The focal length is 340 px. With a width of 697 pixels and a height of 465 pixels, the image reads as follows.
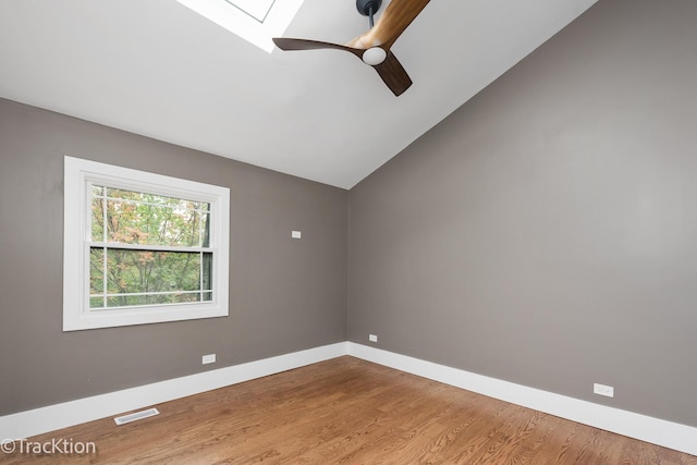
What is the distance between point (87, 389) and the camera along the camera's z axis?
2666 mm

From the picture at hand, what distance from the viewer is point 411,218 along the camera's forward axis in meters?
4.10

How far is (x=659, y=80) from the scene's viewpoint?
8.54ft

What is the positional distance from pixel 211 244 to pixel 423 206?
2.39 metres

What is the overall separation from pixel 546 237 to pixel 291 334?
116 inches

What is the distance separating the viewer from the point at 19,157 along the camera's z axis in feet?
8.04

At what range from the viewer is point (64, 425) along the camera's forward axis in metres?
2.55

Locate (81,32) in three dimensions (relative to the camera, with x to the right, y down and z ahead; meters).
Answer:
(-1.67, -1.25, 2.12)

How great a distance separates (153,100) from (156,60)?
0.39 meters

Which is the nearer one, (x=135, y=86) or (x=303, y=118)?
(x=135, y=86)

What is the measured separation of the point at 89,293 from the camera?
277cm

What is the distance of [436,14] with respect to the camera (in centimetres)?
269

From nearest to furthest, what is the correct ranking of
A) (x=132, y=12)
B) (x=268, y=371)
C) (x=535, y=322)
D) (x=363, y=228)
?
(x=132, y=12) → (x=535, y=322) → (x=268, y=371) → (x=363, y=228)

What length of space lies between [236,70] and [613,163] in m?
3.11

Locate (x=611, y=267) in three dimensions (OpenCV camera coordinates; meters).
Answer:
(2.12, 0.28, 2.73)

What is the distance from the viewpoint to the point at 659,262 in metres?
2.53

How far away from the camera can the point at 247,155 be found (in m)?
3.64

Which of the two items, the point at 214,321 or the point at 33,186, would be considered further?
the point at 214,321

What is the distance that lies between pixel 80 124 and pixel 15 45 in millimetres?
679

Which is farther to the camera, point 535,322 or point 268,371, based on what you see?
point 268,371

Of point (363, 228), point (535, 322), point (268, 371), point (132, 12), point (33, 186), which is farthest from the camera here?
point (363, 228)

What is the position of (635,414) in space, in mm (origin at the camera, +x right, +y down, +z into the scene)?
(2168, 1374, 2559)

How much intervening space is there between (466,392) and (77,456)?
10.5 feet
